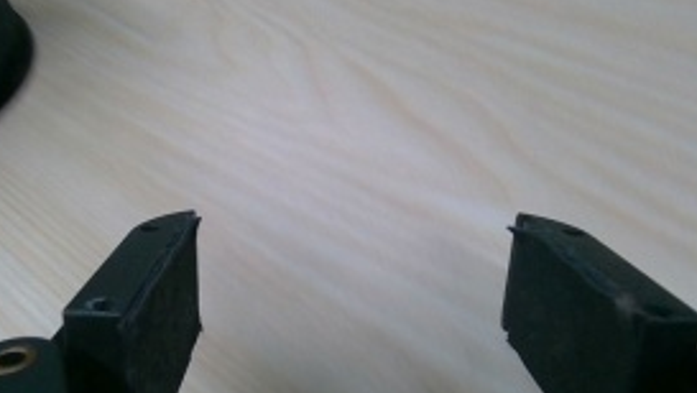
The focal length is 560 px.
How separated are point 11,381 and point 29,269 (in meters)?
0.095

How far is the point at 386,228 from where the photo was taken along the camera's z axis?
0.148 m

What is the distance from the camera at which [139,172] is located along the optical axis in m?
0.158

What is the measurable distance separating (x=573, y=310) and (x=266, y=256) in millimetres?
82

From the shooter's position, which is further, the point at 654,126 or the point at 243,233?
the point at 654,126

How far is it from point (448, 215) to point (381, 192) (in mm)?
19

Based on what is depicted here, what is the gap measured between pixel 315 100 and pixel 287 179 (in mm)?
31

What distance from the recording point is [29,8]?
20.3 centimetres

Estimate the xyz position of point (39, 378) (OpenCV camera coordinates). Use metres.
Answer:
(-0.034, 0.020, 0.057)

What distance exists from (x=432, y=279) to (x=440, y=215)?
0.019 metres

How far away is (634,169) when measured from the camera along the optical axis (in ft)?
0.523

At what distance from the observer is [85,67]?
0.601 feet

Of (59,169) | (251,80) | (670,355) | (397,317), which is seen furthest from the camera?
(251,80)

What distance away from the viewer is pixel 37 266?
14.0 cm

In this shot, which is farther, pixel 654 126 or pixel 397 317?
pixel 654 126

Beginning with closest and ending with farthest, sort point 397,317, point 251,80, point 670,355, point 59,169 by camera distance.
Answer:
point 670,355 → point 397,317 → point 59,169 → point 251,80

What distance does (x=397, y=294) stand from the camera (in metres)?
0.137

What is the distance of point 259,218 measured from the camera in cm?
15.0

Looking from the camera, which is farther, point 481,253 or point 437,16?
point 437,16

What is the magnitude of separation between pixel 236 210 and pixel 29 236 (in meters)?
0.057

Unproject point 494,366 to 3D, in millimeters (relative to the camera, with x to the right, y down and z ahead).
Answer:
(33, 38, 128)

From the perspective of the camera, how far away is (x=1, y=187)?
0.506ft

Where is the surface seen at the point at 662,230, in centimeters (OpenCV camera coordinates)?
(8.0, 0.9, 14.8)
